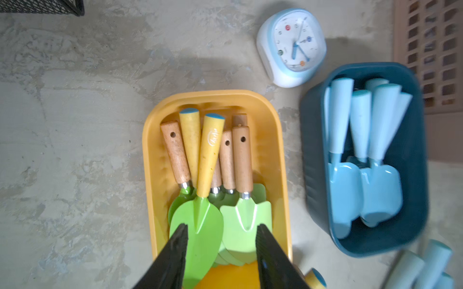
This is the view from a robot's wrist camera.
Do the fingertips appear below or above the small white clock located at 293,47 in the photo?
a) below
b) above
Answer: a
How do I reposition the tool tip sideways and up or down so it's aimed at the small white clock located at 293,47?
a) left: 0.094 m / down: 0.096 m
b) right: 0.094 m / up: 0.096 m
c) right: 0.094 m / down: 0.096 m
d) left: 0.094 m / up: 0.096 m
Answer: b
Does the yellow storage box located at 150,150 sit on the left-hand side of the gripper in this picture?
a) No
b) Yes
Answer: b
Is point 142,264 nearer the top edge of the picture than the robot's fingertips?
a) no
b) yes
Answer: a
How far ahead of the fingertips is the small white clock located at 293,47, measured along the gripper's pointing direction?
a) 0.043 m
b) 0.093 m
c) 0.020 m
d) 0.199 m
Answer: d
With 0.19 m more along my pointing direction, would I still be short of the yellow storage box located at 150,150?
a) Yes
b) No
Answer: b
